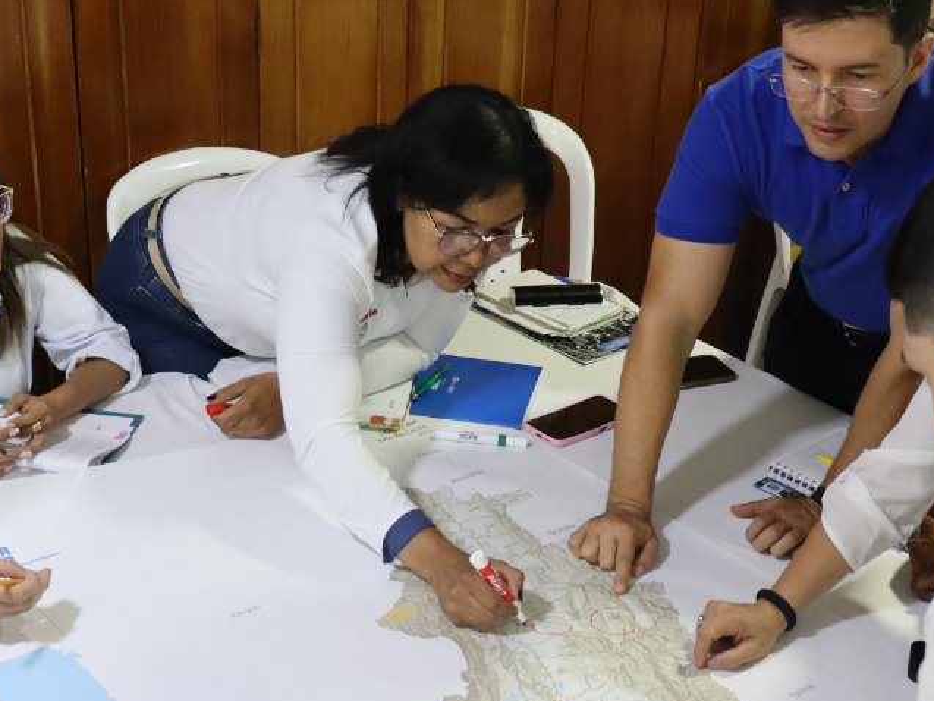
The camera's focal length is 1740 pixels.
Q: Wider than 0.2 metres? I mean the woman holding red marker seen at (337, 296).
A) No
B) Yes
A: B
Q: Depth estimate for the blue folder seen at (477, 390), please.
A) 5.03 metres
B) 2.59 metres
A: B
